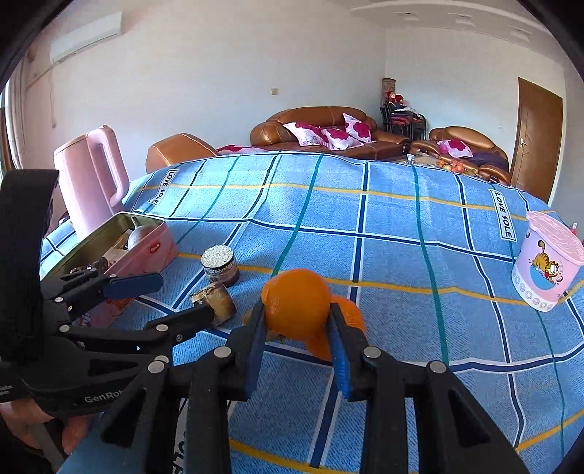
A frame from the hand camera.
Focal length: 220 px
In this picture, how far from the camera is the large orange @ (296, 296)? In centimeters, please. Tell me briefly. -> 10.4 cm.
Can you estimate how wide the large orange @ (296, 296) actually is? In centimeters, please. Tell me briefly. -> Probably around 3.3 cm.
